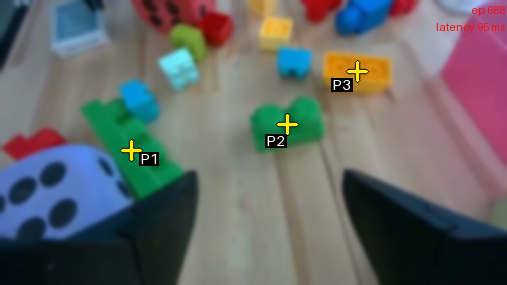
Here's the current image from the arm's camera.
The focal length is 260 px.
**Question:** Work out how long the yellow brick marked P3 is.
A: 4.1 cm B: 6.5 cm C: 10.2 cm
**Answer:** B

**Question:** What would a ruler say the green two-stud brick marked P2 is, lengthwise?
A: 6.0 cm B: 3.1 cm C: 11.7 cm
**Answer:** A

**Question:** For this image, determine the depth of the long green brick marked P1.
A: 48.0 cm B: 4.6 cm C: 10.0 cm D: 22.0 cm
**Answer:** D

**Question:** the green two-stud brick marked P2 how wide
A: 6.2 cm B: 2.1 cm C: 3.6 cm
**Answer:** C

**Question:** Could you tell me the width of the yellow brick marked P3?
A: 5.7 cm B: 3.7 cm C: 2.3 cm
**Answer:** B

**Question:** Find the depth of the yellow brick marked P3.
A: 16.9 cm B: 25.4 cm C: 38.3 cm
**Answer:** B

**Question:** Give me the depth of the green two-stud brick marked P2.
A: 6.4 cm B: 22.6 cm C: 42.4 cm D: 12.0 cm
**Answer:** B

